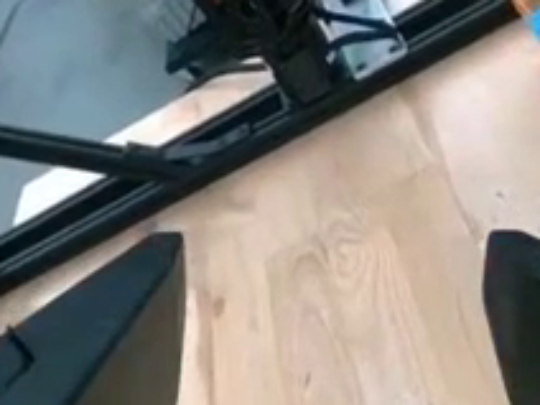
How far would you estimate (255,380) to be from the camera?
528 mm

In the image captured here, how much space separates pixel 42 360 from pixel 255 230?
57.5 centimetres

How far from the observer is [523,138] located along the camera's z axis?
1.837 feet

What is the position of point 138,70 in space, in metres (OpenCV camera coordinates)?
(-0.523, -0.529, 3.236)

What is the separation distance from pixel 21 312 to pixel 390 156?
35.7cm

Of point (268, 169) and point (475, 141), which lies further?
point (268, 169)

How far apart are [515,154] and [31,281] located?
450 millimetres

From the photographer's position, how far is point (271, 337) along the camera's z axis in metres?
0.55

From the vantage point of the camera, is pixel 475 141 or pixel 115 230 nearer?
pixel 475 141

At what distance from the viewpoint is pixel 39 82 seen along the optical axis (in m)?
3.76

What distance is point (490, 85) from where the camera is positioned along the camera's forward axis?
0.62m

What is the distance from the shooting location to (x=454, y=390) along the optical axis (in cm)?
44.6

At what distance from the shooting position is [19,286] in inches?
30.21

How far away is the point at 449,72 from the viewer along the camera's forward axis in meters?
0.66

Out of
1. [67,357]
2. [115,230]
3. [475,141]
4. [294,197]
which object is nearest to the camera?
[67,357]

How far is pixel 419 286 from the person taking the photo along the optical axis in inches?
20.20

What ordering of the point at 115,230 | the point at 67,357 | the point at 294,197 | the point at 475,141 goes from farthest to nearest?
1. the point at 115,230
2. the point at 294,197
3. the point at 475,141
4. the point at 67,357

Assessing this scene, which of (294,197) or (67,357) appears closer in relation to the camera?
(67,357)

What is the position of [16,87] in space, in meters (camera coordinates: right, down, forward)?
(-1.212, -0.549, 3.872)

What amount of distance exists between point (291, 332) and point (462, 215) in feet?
0.44

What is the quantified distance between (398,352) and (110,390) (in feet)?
1.41

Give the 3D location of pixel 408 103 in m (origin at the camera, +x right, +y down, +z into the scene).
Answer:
(0.111, -0.081, 0.660)

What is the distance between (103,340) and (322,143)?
61.5cm
